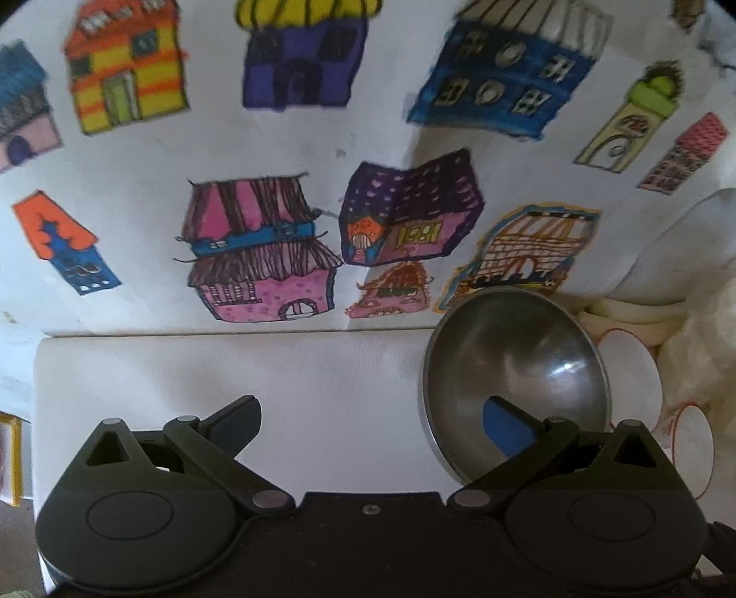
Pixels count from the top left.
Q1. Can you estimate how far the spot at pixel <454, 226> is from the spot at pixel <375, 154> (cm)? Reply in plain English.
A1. Taking depth into account, the spot at pixel <375, 154> and the spot at pixel <454, 226> are 5.7 cm apart.

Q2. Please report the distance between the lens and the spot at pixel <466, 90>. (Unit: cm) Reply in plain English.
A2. The spot at pixel <466, 90> appears at a camera distance of 8.8 cm.

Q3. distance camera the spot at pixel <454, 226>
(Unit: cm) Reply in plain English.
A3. The z-distance from the camera to the spot at pixel <454, 226> is 15.1 cm.

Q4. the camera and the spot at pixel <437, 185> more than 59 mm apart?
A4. yes

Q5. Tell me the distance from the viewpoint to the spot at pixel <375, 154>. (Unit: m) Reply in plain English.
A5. The spot at pixel <375, 154> lies at roughly 0.110 m from the camera.

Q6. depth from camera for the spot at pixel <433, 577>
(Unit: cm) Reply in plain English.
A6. The spot at pixel <433, 577> has a depth from the camera of 3.9 cm.

